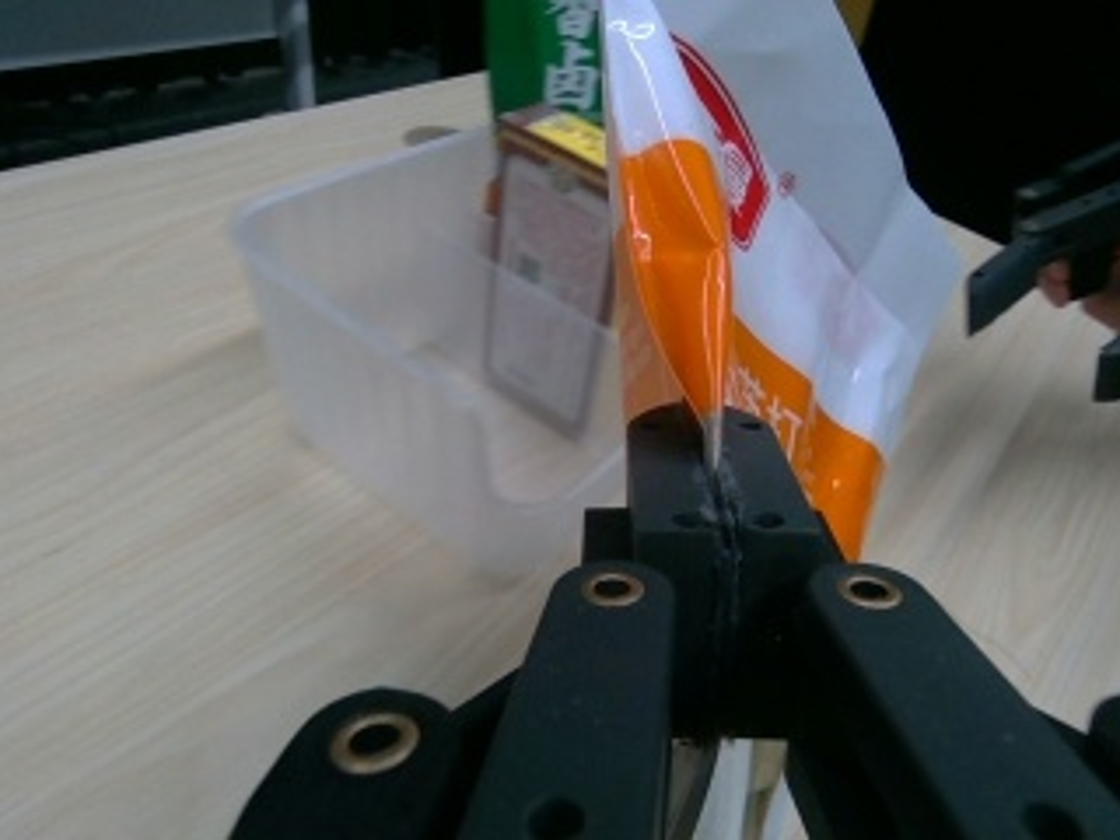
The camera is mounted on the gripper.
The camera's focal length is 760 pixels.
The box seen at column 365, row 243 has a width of 4.6 inches.
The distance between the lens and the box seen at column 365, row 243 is 12.3 inches.
